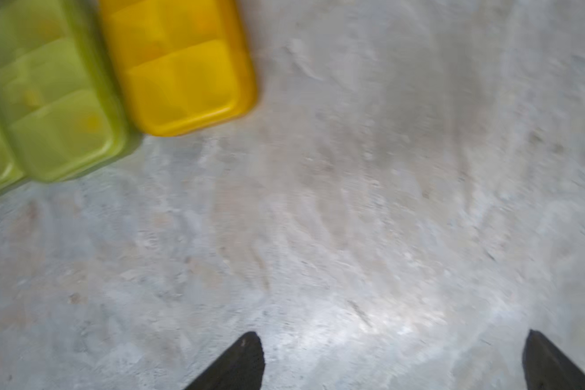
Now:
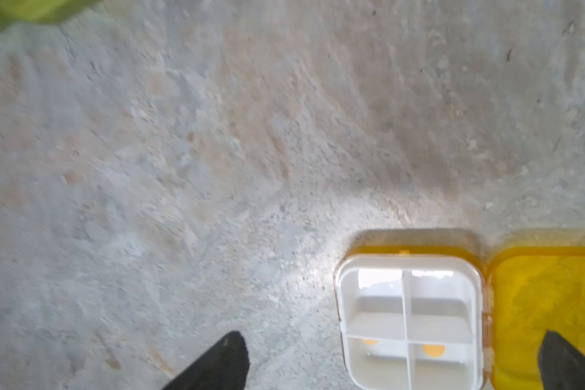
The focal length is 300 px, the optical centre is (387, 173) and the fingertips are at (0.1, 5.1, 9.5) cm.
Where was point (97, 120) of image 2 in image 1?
[105, 249]
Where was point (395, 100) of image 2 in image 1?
[349, 227]
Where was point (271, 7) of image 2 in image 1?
[253, 164]
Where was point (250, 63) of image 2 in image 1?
[237, 203]
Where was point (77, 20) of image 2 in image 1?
[93, 173]
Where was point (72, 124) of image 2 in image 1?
[81, 253]
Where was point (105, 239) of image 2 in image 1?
[104, 350]
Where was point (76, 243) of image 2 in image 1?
[75, 356]
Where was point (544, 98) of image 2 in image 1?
[453, 222]
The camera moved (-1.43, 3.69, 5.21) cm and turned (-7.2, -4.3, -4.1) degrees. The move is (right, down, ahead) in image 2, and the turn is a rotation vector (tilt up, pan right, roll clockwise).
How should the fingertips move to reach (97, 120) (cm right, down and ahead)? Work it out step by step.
Match in image 1: (105, 249)
Lens distortion: small, but non-square pixels can throw off triangulation
Depth ≈ 17.1 cm
Right of the camera = (x - centre x) · depth / focal length = (97 - 387) · 17.1 / 300 = -16.5 cm
Down from the camera = (y - centre y) · depth / focal length = (120 - 173) · 17.1 / 300 = -3.0 cm
From the fingertips = (right, down, depth) - fingertips = (-16.5, -3.0, 17.1) - (0.1, 5.1, 9.5) = (-16.6, -8.1, 7.6) cm
Is that point where the fingertips would close? no
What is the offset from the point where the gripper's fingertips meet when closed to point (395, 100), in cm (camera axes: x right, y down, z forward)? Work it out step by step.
Match in image 1: (349, 227)
Lens distortion: small, but non-square pixels can throw off triangulation
Depth ≈ 13.6 cm
Right of the camera ≈ 0.4 cm
Down from the camera ≈ -3.1 cm
From the fingertips = (right, down, depth) - fingertips = (0.4, -3.1, 13.6) - (0.1, 5.1, 9.5) = (0.3, -8.2, 4.1) cm
Is that point where the fingertips would close? no
